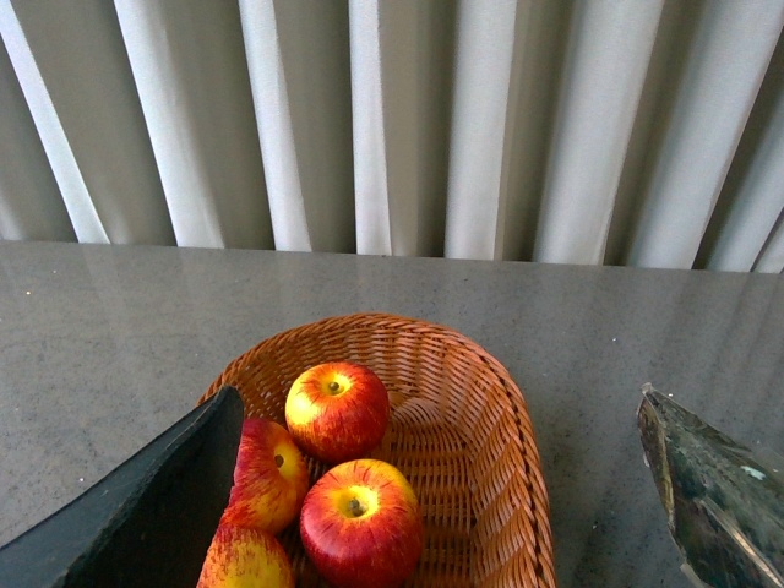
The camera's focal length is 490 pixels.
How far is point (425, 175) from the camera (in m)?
0.645
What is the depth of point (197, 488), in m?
0.081
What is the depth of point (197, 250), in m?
0.727
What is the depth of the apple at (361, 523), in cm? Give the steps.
True size ≈ 6.7 cm
Edges: (299, 523), (422, 523)
Size in the image = 422 - 299 = 123 px
Distance = focal length × true size / size in the image = 490 × 6.7 / 123 = 26.7 cm
